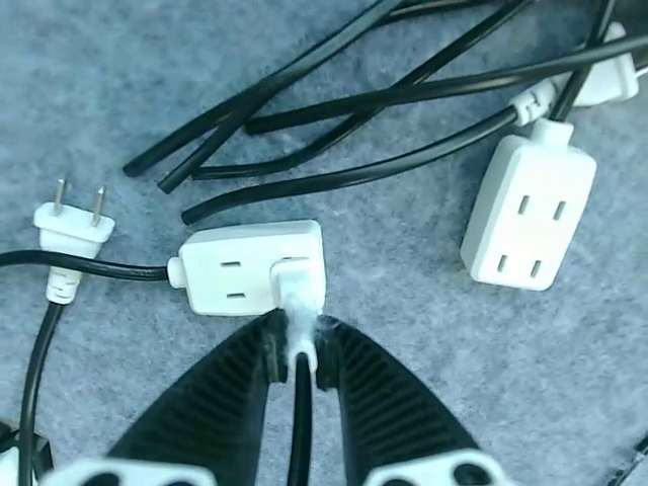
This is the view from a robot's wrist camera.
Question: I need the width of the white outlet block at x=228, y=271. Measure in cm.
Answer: 3.3 cm

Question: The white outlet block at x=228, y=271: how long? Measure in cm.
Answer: 5.8 cm

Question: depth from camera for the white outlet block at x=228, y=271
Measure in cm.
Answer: 16.0 cm

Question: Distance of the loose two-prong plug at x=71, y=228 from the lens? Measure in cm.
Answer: 16.6 cm

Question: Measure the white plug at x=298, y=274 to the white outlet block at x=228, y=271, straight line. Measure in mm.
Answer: 27 mm

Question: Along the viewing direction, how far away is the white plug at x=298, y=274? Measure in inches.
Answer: 5.9 in

